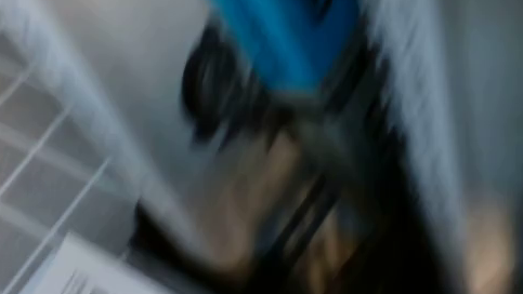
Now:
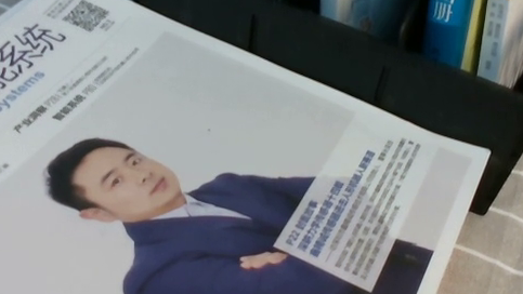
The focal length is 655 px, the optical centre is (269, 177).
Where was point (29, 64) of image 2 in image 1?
out of view
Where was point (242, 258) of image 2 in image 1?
out of view
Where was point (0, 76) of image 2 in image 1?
out of view
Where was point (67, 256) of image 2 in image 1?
out of view
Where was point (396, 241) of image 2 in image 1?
out of view
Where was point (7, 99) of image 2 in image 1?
out of view
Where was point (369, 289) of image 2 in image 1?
out of view
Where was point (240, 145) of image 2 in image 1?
out of view
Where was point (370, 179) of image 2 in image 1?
out of view
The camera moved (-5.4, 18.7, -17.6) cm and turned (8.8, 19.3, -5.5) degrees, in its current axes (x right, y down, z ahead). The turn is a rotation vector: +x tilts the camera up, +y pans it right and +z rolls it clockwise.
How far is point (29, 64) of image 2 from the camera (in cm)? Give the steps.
Match in image 1: out of view, so can't triangulate
Estimated depth ~ 37.1 cm
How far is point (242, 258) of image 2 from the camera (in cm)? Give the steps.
Match in image 1: out of view, so can't triangulate
Estimated depth ~ 30.5 cm
